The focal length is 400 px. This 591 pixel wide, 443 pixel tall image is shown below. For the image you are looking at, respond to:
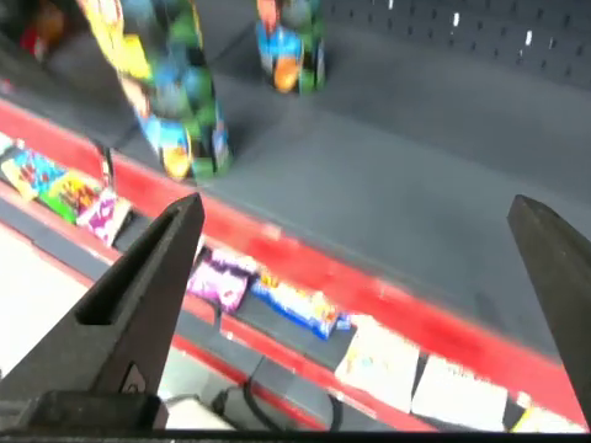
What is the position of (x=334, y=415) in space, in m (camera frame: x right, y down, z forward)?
(0.098, 0.479, 0.991)

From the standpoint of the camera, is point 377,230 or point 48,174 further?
point 48,174

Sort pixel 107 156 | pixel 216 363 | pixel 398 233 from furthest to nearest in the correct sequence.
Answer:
1. pixel 216 363
2. pixel 107 156
3. pixel 398 233

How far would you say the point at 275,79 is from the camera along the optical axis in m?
0.405

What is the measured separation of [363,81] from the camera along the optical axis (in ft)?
1.399

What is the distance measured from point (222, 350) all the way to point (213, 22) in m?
0.846

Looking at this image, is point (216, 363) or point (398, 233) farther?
point (216, 363)

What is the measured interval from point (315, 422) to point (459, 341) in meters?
0.845

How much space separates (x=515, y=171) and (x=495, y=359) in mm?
167

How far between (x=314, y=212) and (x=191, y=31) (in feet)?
0.517

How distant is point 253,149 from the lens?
1.252 ft

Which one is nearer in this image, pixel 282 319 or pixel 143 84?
pixel 143 84

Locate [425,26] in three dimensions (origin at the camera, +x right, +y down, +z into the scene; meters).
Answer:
(0.147, -0.220, 0.445)

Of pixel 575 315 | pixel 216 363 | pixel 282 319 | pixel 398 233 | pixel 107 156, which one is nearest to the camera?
pixel 575 315

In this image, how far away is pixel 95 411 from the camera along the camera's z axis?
0.207 ft

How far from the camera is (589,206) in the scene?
31.6cm

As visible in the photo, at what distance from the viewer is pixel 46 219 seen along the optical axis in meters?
0.947

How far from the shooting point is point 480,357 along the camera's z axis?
275 millimetres

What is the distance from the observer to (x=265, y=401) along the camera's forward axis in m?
1.060

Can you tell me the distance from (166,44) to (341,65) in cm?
24.1

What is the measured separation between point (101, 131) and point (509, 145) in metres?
0.394

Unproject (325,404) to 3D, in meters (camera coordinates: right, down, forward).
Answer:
(0.078, 0.459, 1.009)

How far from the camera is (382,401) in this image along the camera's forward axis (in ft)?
2.065
